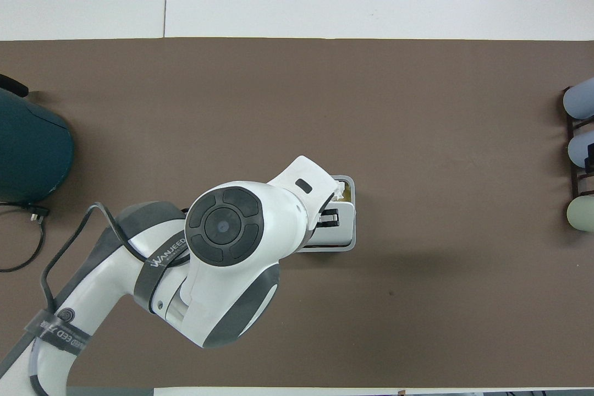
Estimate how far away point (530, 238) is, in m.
0.84
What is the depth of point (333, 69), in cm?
88.8
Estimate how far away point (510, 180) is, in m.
0.85
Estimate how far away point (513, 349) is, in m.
0.82
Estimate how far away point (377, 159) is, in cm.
86.9
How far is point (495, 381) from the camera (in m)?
0.81
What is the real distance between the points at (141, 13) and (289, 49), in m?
0.37
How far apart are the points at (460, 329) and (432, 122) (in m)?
0.47
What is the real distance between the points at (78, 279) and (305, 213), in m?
0.24
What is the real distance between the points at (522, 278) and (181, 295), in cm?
76.2
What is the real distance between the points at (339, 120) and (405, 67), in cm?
20.1
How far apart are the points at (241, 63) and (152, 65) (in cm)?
20.9
